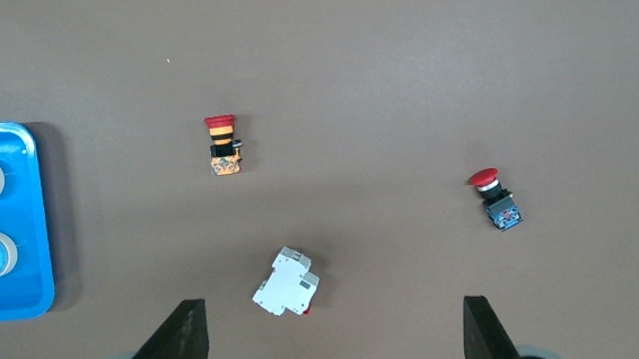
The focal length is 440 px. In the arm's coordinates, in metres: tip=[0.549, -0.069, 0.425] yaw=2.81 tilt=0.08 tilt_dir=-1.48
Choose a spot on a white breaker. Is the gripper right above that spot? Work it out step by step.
White breaker: pixel (289, 288)
Where the gripper would land: (363, 176)
Error right in the picture ~ -0.097 m
Error up in the picture ~ -0.142 m
Picture right, in the arm's axes = (cos(yaw), sin(yaw)) = (cos(2.81), sin(2.81)) = (-0.946, 0.326)
Picture up, in the arm's axes = (-sin(yaw), cos(yaw)) = (-0.326, -0.946)
Move = error right * picture right + error up * picture up = -0.097 * (-0.946, 0.326) + (-0.142) * (-0.326, -0.946) = (0.138, 0.103) m
Target = tip + move = (0.549, -0.069) + (0.138, 0.103) = (0.687, 0.034) m
Length of the move = sqrt(0.138**2 + 0.103**2) = 0.172 m
Lined up (within 0.02 m)? 0.172 >= 0.02, so no
